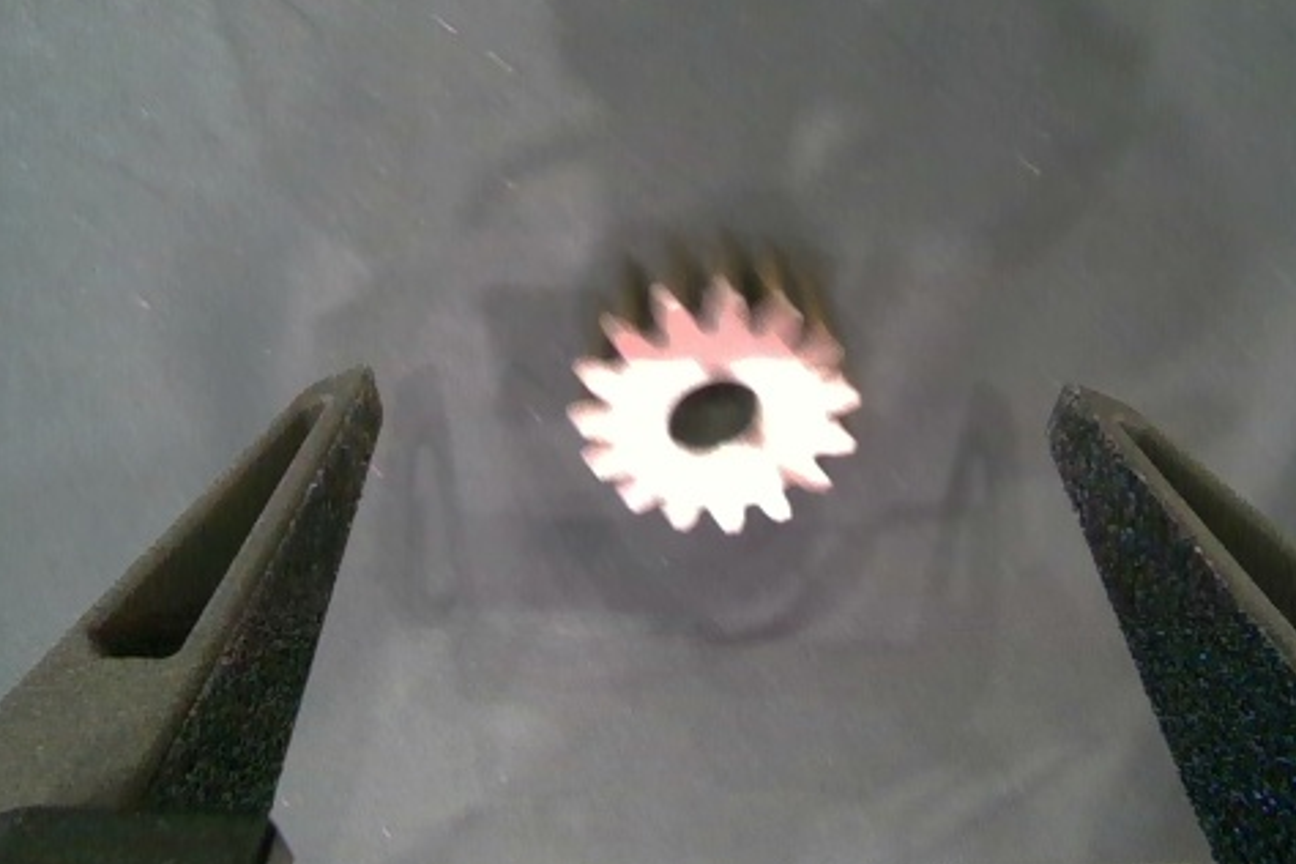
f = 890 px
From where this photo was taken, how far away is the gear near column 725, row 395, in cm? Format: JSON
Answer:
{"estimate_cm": 13.3}
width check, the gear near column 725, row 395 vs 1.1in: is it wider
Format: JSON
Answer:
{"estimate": true}
